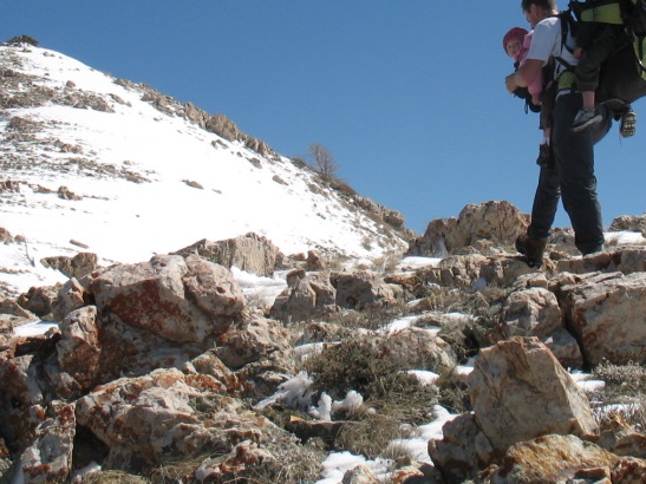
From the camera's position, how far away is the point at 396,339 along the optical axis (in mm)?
4534

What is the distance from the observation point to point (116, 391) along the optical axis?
3.83 meters

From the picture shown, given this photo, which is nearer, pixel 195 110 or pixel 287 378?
pixel 287 378

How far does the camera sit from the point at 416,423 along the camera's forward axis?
377 cm

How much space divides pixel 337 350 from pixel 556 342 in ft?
4.28

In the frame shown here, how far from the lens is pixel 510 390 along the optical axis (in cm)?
303

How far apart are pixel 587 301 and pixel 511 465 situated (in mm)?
2355

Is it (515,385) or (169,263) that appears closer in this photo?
(515,385)

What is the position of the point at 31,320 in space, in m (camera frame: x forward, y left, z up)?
(8.56, 3.25, -0.88)

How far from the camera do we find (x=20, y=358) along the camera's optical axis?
4243mm

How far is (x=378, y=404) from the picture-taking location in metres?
3.98

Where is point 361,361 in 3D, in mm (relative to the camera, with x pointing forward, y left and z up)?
(4285, -221, -675)

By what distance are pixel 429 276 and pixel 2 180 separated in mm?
21811

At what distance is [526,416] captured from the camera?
9.68 feet

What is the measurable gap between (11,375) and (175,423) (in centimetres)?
113

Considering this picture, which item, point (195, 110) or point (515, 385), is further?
point (195, 110)

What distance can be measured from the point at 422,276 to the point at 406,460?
4516 mm

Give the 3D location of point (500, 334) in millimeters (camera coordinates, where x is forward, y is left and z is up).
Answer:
(4591, -1074, -562)

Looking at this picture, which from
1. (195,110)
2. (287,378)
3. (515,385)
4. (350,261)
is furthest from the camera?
(195,110)

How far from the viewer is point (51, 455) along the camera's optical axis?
3.53 meters

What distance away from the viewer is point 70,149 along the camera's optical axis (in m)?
31.9

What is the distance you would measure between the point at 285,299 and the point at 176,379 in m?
3.34

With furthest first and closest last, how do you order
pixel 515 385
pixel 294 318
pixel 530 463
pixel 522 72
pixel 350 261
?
pixel 350 261
pixel 294 318
pixel 522 72
pixel 515 385
pixel 530 463
